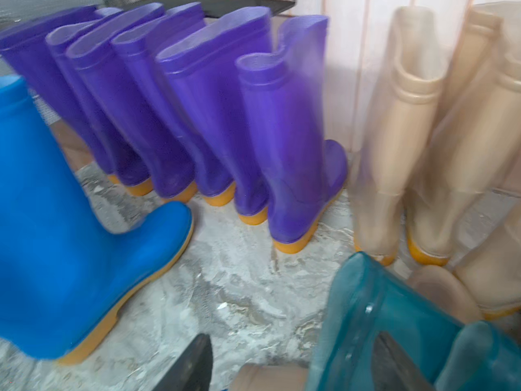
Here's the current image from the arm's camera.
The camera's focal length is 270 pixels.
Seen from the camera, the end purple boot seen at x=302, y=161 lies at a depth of 30.7 centimeters.
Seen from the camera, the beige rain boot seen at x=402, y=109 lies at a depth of 21.0 centimeters.
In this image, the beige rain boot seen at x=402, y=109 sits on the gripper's right.
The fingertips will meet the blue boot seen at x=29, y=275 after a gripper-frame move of 26.6 centimeters to the left, 10.3 centimeters down and 14.5 centimeters forward.
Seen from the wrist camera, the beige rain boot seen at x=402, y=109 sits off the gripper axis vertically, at 4.8 centimeters up.
